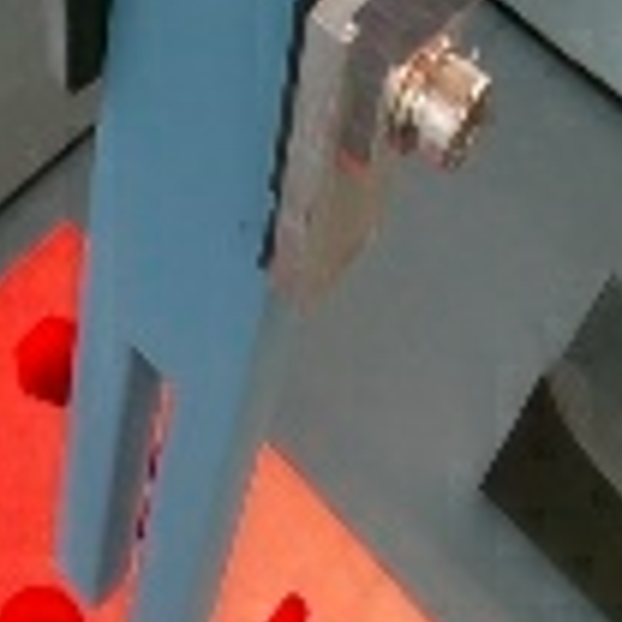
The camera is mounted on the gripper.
- camera depth of the point at (x=224, y=379): 16.2 centimetres
- closer to camera (the point at (x=110, y=296) vs the point at (x=577, y=499)): the point at (x=110, y=296)
- camera depth of the point at (x=14, y=397): 37.5 centimetres
- closest between the point at (x=541, y=601) and the point at (x=517, y=104): the point at (x=541, y=601)
- the point at (x=110, y=296)–the point at (x=517, y=104) distance: 46.1 centimetres
- distance camera to the point at (x=104, y=373): 18.3 centimetres
- Distance (the point at (x=14, y=397), the point at (x=577, y=499)): 24.3 centimetres
